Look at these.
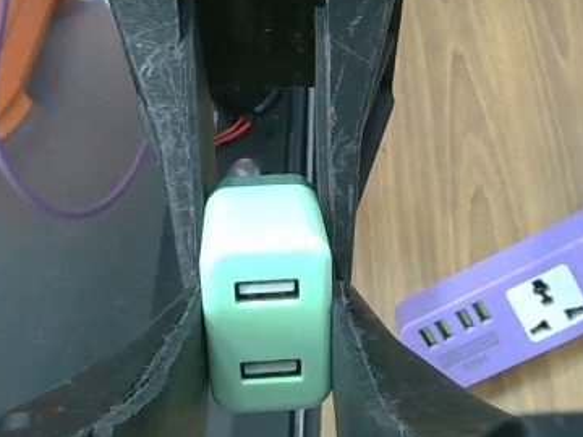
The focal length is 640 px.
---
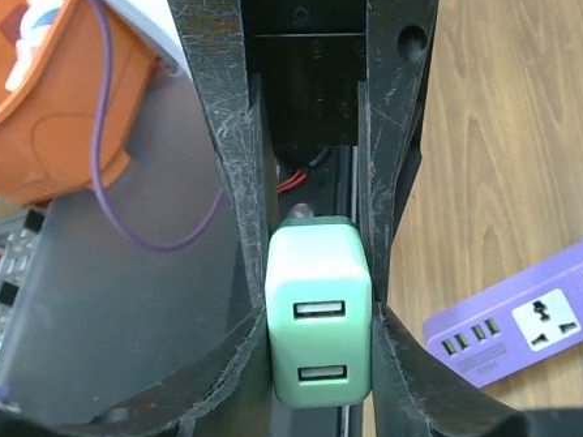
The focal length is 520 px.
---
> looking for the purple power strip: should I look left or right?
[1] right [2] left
[1] right
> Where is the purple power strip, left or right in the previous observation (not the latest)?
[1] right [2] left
[1] right
